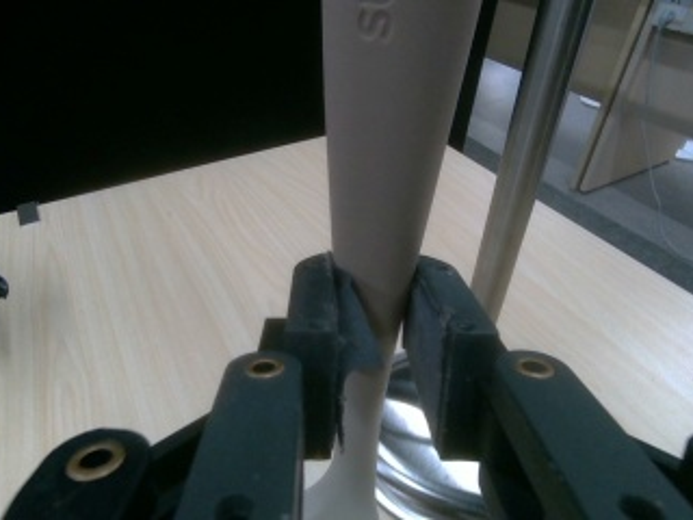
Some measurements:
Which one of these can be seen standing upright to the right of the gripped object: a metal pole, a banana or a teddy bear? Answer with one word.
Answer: Pole
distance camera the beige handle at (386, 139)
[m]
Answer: I'd estimate 0.073 m.
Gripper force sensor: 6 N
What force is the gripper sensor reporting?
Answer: 6 N
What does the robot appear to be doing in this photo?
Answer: Gripping a utensil-like handle
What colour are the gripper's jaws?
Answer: The gripper's jaws are black.
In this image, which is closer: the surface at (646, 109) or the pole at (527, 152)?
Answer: The pole at (527, 152) is the nearer one.
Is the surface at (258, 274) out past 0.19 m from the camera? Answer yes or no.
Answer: yes
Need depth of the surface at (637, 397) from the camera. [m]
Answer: The camera is 0.361 m from the surface at (637, 397).
